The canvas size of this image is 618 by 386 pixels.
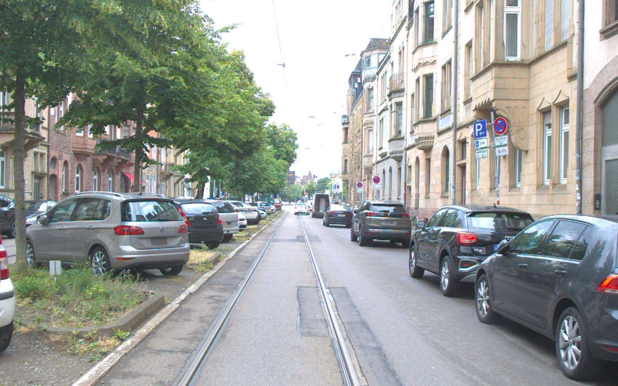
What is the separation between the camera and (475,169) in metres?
24.7

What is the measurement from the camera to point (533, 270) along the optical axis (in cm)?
677

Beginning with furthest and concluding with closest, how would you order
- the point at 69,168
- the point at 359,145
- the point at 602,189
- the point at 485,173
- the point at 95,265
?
the point at 359,145 > the point at 69,168 > the point at 485,173 > the point at 602,189 > the point at 95,265

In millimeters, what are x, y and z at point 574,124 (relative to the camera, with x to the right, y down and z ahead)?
(6605, -1612, 15675)

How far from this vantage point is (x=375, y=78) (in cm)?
5394

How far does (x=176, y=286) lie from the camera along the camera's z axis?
34.9 feet

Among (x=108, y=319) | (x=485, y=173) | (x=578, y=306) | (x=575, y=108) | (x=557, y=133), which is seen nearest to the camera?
(x=578, y=306)

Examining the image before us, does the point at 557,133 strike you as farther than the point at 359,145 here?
No

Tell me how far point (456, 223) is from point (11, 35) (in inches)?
291

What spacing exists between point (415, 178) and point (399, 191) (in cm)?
613

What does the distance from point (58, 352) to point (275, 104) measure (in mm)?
29501

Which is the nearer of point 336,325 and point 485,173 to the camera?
point 336,325

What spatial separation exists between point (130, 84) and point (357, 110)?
5363 cm

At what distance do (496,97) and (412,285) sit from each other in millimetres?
9051

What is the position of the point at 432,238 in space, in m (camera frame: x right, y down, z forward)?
(2.36, 0.83, 12.01)

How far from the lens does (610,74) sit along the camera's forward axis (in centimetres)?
1395

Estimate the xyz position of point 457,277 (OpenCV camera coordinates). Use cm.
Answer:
(246, 133, 1041)

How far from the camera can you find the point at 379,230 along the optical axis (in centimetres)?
2189

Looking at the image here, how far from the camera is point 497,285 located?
788cm

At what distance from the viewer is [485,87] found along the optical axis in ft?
64.2

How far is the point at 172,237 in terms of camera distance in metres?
11.7

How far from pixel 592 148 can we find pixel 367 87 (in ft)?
138

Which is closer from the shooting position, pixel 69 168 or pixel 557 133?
pixel 557 133
